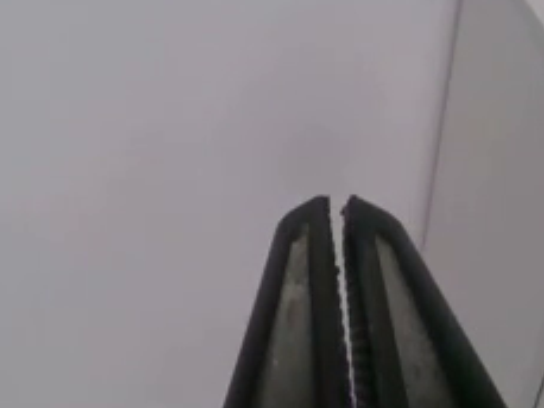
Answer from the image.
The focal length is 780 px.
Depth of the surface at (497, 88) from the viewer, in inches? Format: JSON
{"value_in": 18}

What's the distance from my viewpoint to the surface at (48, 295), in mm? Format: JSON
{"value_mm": 706}

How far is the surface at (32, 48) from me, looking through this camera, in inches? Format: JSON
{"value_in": 22}

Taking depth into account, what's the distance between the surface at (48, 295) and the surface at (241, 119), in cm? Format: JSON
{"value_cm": 25}

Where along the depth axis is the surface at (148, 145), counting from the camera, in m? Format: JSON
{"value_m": 0.61}

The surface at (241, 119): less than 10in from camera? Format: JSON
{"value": false}

